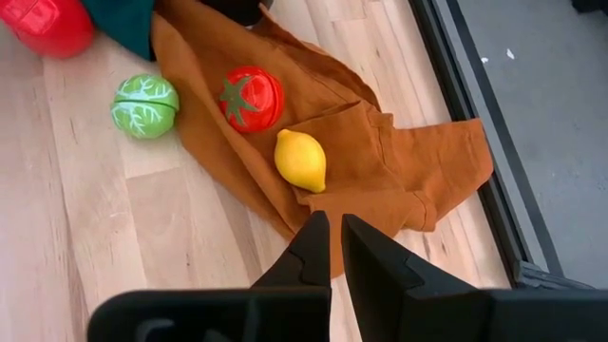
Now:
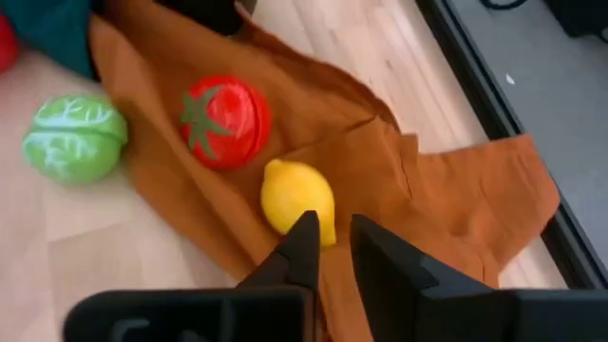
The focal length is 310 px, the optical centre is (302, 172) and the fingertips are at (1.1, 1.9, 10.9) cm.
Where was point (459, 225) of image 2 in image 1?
[415, 184]
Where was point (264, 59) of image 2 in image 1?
[280, 50]
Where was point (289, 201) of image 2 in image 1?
[294, 160]
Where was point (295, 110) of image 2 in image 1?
[301, 91]
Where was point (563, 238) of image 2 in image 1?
[492, 197]
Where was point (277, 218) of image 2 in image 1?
[285, 171]
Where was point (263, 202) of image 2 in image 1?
[276, 159]
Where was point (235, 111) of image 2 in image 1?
[260, 94]
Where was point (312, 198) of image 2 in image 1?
[310, 159]
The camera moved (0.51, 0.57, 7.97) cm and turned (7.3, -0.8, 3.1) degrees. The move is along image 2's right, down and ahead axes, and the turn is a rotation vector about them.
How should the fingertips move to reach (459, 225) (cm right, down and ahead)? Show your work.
Match in image 1: (415, 184)
Lens distortion: small
Corrected for the turn = (415, 184) rotated by (-7.3, 0.8, -3.1) degrees = (423, 218)
Shift in x = 423 - 459 = -36 px
Pixels from centre = 423 - 302 = 121 px
Depth = (focal length · move right - pixels from centre · move ahead) / shift = (310 · 0.51 - 121 · 7.97) / (-36) = (158.1 - 964.37) / (-36) = -806.27 / (-36) = 22.4 cm
Right of the camera = (x - centre x) · depth / focal length = (459 - 302) · 22.4 / 310 = 11.3 cm
Down from the camera = (y - centre y) · depth / focal length = (225 - 172) · 22.4 / 310 = 3.8 cm
Offset = (right, down, depth) - fingertips = (11.3, 3.8, 22.4) - (1.1, 1.9, 10.9) = (10.2, 1.9, 11.5) cm
Between the fingers? no
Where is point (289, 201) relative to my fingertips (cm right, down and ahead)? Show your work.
Match in image 1: (294, 160)
Lens distortion: small
Corrected for the turn = (294, 160) rotated by (-7.3, 0.8, -3.1) degrees = (299, 200)
Shift in x = 299 - 289 = 10 px
Pixels from centre = 299 - 302 = -3 px
Depth = (focal length · move right - pixels from centre · move ahead) / shift = (310 · 0.51 - (-3) · 7.97) / 10 = (158.1 - (-23.91)) / 10 = 182.01 / 10 = 18.2 cm
Right of the camera = (x - centre x) · depth / focal length = (289 - 302) · 18.2 / 310 = -0.8 cm
Down from the camera = (y - centre y) · depth / focal length = (201 - 172) · 18.2 / 310 = 1.7 cm
Offset = (right, down, depth) - fingertips = (-0.8, 1.7, 18.2) - (1.1, 1.9, 10.9) = (-1.9, -0.2, 7.3) cm
Between the fingers? no
